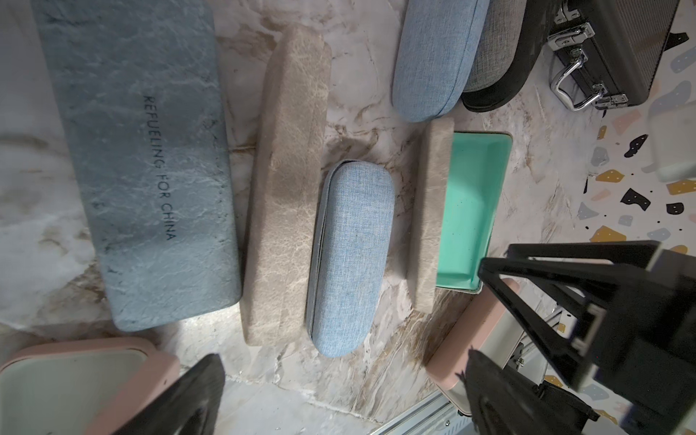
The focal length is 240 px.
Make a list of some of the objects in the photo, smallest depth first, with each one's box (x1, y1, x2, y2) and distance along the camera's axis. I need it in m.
- blue-gray rectangular case: [32, 0, 241, 331]; 0.113 m
- blue fabric glasses case: [306, 160, 395, 357]; 0.188 m

